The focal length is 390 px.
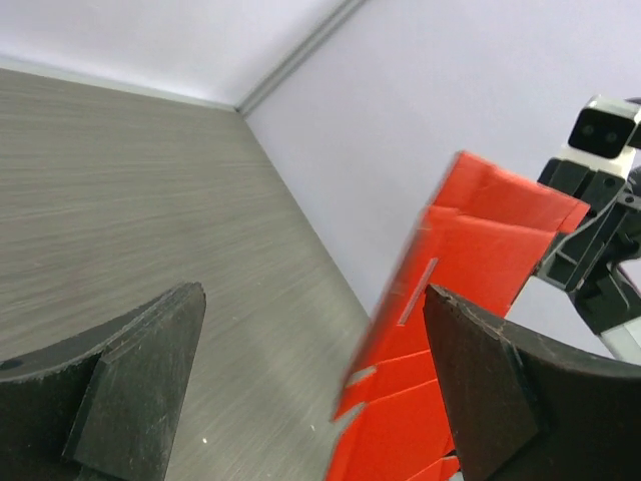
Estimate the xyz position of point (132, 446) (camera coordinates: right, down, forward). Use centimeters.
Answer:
(-4.5, 4.8, 9.2)

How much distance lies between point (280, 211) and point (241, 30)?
352mm

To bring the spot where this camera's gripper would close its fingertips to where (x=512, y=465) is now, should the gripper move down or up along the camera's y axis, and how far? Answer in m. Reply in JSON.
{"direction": "down", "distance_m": 0.030}

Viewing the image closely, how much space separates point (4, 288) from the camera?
1.169 ft

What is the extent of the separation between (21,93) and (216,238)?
30.7 cm

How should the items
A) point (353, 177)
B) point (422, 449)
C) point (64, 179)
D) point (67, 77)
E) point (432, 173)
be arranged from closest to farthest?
point (422, 449)
point (64, 179)
point (67, 77)
point (432, 173)
point (353, 177)

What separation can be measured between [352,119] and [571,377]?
0.859 metres

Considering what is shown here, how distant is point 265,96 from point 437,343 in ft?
2.977

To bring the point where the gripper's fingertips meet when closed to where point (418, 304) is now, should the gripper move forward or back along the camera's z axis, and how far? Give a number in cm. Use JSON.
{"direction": "forward", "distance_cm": 1.9}

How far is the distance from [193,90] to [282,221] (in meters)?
0.325

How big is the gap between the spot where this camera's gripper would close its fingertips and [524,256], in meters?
0.132

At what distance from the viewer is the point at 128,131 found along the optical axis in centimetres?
59.8

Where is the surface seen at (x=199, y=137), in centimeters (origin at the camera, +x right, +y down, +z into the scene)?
(-23.0, -19.8, 74.0)

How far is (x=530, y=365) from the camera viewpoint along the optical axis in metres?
0.074

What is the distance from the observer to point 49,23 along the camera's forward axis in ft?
1.647

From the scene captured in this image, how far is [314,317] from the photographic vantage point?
0.716 m

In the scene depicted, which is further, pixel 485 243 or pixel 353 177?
pixel 353 177

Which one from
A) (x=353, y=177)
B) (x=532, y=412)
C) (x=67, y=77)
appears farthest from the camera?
(x=353, y=177)

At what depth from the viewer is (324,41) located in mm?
860

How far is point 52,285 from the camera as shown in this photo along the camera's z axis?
39.0 cm

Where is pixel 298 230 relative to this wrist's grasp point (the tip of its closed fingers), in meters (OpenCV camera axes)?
(-0.045, -0.043, 0.697)

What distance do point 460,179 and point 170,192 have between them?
532mm

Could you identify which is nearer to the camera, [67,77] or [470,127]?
[67,77]

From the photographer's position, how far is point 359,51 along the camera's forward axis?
2.741 feet

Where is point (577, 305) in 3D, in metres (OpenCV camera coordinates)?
(0.269, 0.066, 0.409)

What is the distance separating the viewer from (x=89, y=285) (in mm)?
421

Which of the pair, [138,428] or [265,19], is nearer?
[138,428]
